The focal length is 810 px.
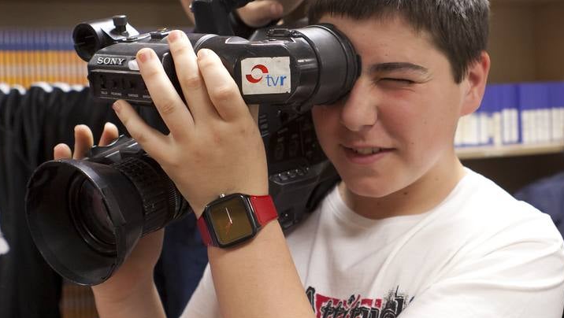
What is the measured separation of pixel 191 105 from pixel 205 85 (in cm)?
2

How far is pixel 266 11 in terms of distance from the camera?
129cm

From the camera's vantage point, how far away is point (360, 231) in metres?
0.89

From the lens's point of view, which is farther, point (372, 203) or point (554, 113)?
point (554, 113)

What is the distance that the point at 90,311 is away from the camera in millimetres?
2283

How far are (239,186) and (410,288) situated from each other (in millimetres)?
226

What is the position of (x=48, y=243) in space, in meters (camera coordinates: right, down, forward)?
(-0.22, 0.08, 0.81)

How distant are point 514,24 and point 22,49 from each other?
1781 millimetres

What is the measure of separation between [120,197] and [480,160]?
2401 mm

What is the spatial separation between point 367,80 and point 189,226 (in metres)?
0.93

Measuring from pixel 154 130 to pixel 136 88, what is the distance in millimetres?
40

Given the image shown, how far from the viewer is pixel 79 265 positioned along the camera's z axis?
0.82 metres

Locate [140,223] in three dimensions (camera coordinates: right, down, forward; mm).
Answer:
(-127, 59, 757)

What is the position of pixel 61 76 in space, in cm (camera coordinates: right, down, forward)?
(-60, -22, 236)

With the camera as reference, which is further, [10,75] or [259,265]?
[10,75]

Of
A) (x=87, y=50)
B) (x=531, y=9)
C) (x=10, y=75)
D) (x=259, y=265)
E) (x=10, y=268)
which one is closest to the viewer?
(x=259, y=265)

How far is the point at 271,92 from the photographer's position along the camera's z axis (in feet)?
2.36

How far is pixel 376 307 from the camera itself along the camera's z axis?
2.74 ft

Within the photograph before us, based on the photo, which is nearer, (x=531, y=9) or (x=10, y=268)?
(x=10, y=268)

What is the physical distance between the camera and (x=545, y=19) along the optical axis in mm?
3015

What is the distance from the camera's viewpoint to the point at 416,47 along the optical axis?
80 centimetres

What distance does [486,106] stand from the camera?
2.55 meters

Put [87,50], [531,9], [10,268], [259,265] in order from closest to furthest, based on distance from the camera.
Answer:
[259,265], [87,50], [10,268], [531,9]
